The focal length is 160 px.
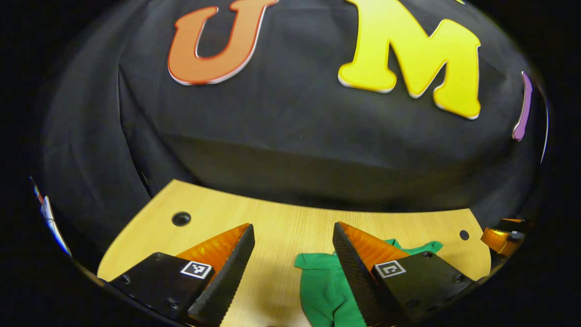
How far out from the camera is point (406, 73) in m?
0.232

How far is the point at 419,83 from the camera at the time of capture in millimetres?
229

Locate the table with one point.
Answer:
(280,225)

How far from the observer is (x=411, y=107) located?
25.8cm

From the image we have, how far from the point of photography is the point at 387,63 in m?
0.243

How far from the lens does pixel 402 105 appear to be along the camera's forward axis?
26.6cm

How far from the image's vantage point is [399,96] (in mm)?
262

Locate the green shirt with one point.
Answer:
(325, 289)
